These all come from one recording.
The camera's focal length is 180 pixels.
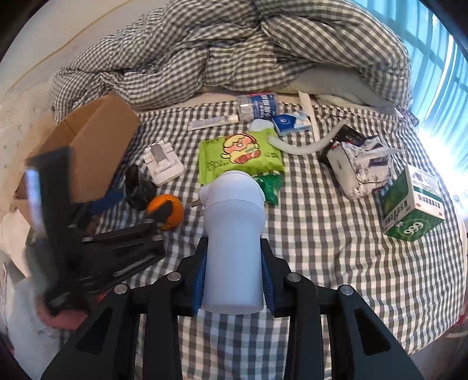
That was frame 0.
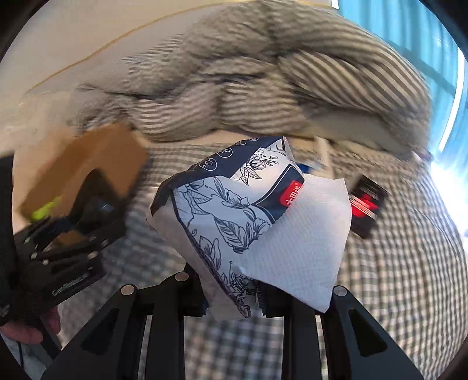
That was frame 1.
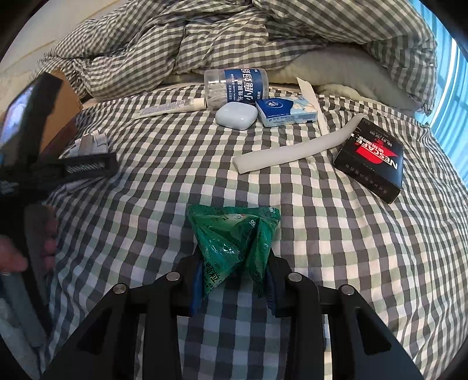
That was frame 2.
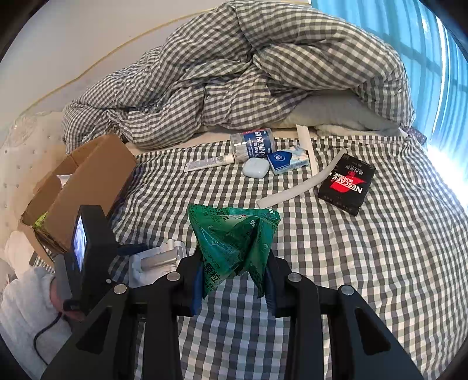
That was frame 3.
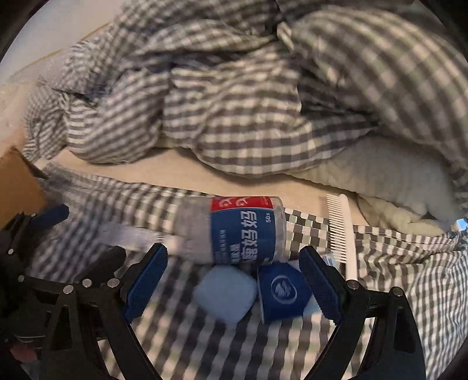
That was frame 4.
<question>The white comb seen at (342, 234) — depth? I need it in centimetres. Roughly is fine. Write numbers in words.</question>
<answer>sixteen centimetres</answer>
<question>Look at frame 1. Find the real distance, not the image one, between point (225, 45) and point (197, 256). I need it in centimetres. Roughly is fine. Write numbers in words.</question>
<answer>forty-five centimetres</answer>
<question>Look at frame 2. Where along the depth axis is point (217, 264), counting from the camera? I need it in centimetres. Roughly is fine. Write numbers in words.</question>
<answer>nine centimetres</answer>
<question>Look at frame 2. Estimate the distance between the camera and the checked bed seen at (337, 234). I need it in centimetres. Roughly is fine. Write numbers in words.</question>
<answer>twelve centimetres</answer>
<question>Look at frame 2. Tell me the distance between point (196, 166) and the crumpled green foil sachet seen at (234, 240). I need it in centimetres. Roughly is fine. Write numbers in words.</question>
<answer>nine centimetres</answer>
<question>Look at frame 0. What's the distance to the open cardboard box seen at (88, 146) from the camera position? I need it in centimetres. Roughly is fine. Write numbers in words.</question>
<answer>twenty-three centimetres</answer>
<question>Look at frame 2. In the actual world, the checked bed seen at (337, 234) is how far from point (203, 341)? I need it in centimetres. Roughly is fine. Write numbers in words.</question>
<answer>twelve centimetres</answer>
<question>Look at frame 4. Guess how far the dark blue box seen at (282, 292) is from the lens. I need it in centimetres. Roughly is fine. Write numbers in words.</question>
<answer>thirteen centimetres</answer>
